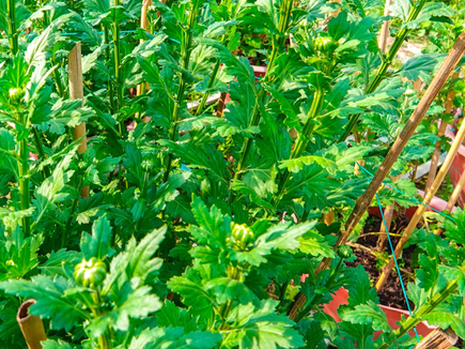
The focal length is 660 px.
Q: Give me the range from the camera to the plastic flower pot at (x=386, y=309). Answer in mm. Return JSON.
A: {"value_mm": 1047}
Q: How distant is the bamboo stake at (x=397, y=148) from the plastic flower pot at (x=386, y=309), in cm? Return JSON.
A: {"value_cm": 40.5}
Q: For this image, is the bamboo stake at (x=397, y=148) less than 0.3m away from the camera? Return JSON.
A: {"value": false}
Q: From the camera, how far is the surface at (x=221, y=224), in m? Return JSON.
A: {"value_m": 0.634}
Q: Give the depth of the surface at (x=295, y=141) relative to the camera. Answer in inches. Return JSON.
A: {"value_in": 29.9}
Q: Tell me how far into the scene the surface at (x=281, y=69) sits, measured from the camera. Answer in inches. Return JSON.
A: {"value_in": 29.6}
